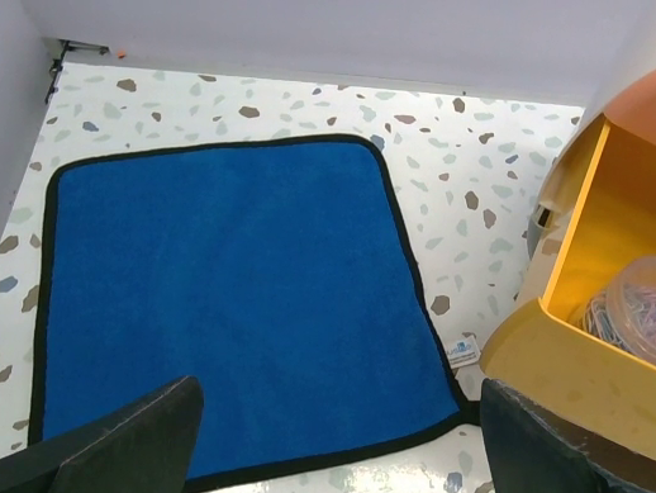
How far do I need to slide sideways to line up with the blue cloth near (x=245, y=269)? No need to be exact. 8 centimeters left.
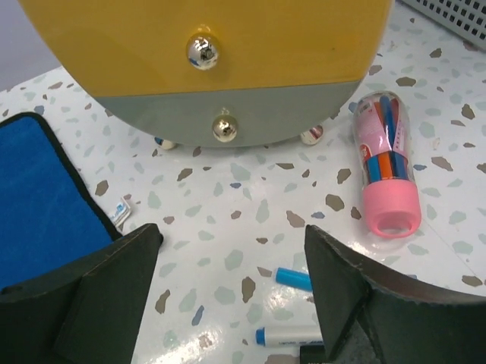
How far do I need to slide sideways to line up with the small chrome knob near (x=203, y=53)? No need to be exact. 2 centimeters left.
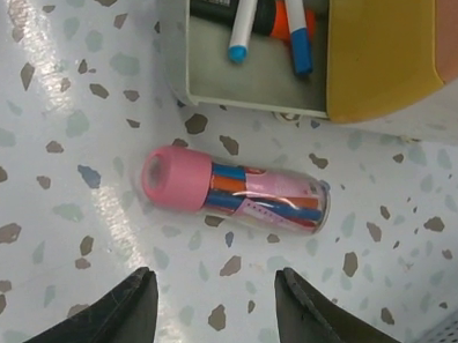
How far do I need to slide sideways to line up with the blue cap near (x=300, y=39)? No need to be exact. 6 centimeters right.
